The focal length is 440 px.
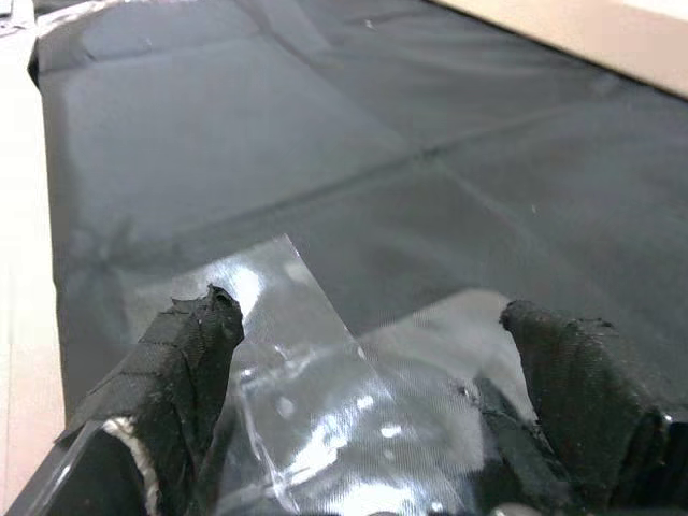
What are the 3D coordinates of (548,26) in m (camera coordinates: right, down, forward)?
(0.126, -0.146, 0.271)

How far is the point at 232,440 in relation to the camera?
0.355ft

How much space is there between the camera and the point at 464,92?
0.244 metres

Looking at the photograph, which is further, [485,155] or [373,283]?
[485,155]

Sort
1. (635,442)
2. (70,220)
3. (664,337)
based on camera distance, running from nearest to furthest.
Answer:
(635,442) < (664,337) < (70,220)

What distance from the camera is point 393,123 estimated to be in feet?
0.737

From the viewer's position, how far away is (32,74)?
281 millimetres

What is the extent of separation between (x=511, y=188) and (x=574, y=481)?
130 millimetres

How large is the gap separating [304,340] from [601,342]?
7.9 centimetres

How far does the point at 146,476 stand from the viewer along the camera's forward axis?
61 millimetres

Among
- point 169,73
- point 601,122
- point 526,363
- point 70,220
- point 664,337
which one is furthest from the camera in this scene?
point 169,73

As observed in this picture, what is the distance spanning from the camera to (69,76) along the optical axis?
10.69 inches

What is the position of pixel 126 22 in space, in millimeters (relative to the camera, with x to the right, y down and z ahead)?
(-169, -181, 330)

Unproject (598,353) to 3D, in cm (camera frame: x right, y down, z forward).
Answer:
(4.1, 1.6, 7.2)

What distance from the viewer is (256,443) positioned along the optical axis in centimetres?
10.8

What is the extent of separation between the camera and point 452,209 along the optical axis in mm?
175

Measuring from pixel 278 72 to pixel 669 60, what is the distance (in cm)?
21.5

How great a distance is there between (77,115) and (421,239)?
0.202m

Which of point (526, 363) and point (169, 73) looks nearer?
point (526, 363)

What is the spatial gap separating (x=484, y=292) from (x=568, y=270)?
1.28 inches

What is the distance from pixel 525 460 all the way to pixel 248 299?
0.297 ft

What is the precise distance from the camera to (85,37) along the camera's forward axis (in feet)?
1.035

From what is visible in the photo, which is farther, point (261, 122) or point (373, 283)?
point (261, 122)
